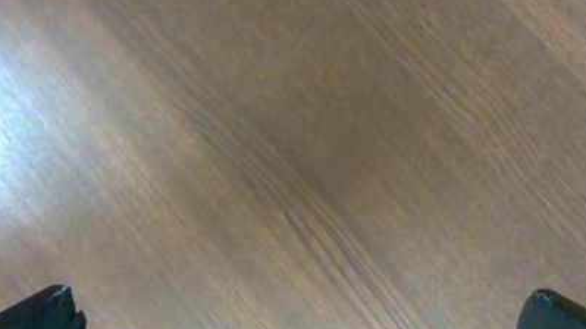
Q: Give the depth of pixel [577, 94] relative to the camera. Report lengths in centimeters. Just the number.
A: 39.9
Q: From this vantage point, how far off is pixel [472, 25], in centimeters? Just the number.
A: 40.7
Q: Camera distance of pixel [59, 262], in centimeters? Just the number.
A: 42.2
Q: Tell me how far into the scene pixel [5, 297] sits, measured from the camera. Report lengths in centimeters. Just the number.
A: 42.4
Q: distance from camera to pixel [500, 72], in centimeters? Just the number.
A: 40.4
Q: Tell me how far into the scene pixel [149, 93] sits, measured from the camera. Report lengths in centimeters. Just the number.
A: 42.3
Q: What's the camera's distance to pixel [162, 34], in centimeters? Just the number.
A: 42.4
